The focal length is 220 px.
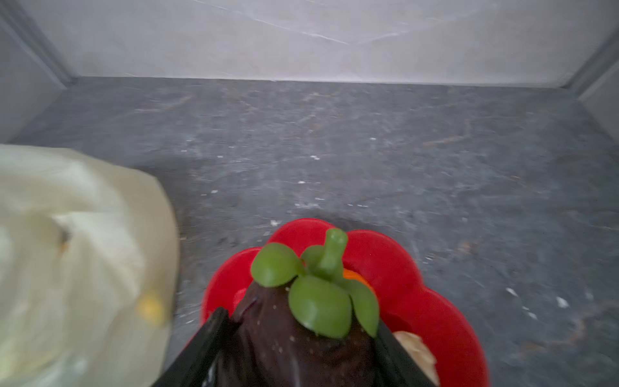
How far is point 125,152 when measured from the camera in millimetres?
406

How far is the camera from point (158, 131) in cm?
43.0

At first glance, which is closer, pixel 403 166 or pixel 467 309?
pixel 467 309

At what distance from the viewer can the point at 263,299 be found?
0.249ft

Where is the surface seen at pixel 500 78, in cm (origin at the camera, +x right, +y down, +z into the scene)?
(42.4, -22.4, 44.9)

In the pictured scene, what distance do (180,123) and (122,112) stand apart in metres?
0.15

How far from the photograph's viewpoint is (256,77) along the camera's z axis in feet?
1.64

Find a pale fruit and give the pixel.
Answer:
[415, 349]

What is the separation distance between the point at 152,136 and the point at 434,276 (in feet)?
1.69

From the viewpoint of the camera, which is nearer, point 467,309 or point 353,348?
point 353,348

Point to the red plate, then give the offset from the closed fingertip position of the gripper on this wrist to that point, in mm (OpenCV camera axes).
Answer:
[418,302], offset (119, 48, 114)

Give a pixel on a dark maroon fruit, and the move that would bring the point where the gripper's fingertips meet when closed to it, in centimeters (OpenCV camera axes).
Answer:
[287, 337], offset (-0.2, -0.9, -2.8)

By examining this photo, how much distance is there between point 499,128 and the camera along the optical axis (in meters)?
0.38

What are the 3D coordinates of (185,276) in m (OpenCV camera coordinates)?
(-0.141, 0.099, 0.275)

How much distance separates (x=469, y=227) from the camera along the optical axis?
11.26 inches

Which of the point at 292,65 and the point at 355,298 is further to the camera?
the point at 292,65

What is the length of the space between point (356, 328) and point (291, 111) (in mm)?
410

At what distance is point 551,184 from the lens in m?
0.31

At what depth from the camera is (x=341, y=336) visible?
0.223ft

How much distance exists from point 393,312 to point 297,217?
6.10 inches
